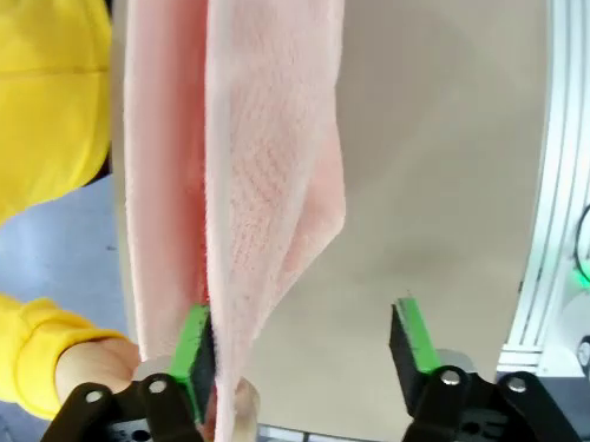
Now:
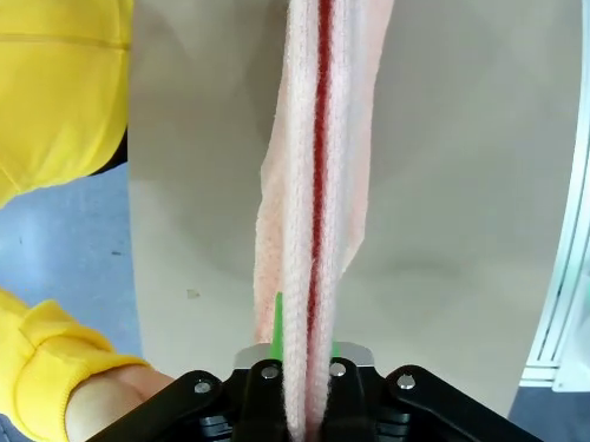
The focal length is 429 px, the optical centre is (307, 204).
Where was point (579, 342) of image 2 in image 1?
[561, 326]
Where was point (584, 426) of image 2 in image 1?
[579, 416]
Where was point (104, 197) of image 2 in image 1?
[97, 193]
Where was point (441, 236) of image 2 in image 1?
[412, 217]
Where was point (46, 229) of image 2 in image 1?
[42, 225]
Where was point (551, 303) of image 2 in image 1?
[531, 287]
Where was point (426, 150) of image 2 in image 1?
[394, 133]
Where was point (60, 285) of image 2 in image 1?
[56, 281]
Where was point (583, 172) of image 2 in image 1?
[559, 156]
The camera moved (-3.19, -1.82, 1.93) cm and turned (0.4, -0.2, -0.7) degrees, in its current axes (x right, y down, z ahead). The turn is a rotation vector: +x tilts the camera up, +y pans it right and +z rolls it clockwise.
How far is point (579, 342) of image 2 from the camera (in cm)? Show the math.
Same point in image 1: (561, 326)
Lens distortion: too large to triangulate
Estimated depth ~ 62.6 cm
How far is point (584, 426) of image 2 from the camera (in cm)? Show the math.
Same point in image 1: (579, 416)
Lens distortion: too large to triangulate
Estimated depth ~ 157.9 cm
